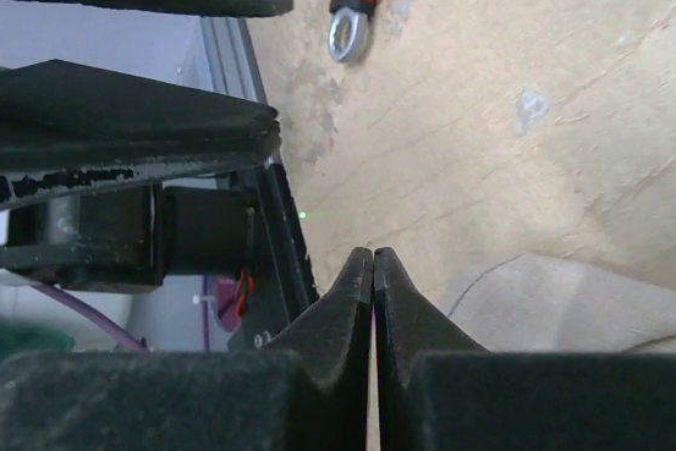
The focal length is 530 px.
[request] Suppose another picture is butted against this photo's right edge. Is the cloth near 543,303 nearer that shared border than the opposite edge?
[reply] yes
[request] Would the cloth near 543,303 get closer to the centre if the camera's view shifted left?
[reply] no
